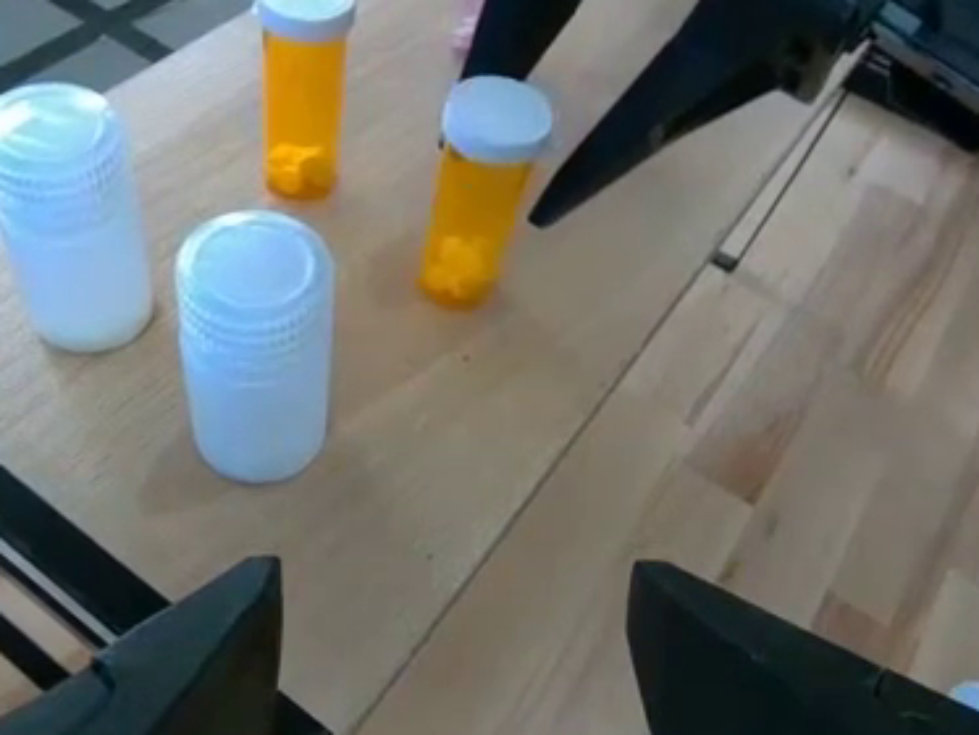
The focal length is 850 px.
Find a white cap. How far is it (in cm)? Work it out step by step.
Location: (497, 116)
Opposite edges: (442, 120), (552, 120)
Apparent span = 552 - 442 = 110 px
Actual span ≈ 2.7 cm
Distance from the camera = focal length × actual span / apparent span = 850 × 2.7 / 110 = 20.9 cm
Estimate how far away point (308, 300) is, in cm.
16.8
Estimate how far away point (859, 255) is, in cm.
51.4
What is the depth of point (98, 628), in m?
0.16
